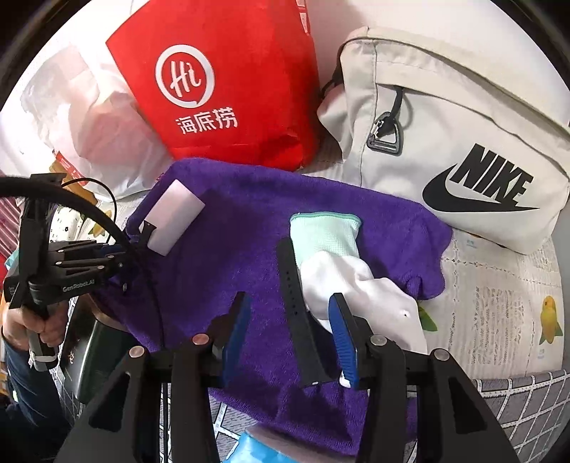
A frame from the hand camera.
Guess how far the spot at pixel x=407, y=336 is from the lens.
4.1 in

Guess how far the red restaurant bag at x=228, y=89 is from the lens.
7.0 in

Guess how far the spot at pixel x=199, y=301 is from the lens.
7.8 in

